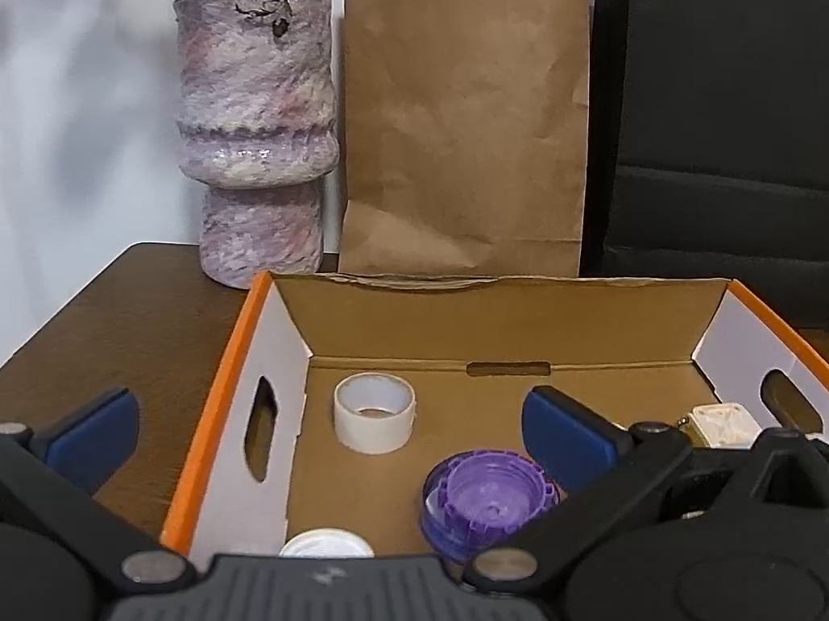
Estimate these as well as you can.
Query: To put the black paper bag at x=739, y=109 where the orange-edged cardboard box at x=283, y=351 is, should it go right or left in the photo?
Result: left
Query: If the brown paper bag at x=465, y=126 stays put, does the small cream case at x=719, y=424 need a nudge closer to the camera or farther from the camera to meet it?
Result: farther
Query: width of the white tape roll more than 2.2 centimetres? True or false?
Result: true
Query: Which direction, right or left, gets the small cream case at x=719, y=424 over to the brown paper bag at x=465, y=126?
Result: left
